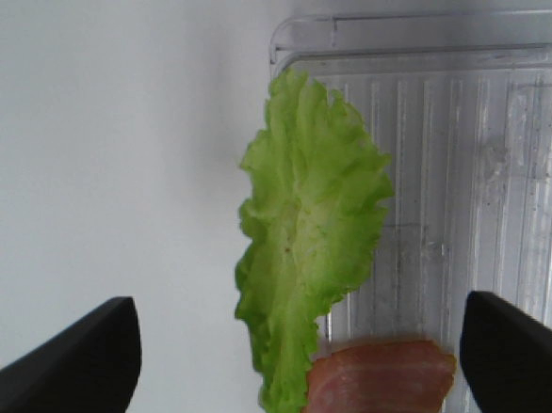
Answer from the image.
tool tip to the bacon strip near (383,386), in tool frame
right: 1.6 in; down: 3.4 in; forward: 3.0 in
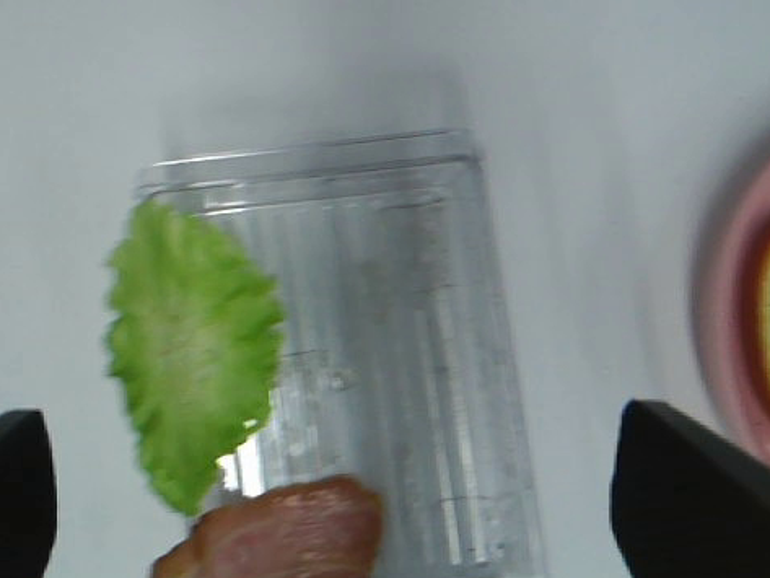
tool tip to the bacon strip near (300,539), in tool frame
left: 0.4 in; down: 6.0 in; forward: 6.3 in
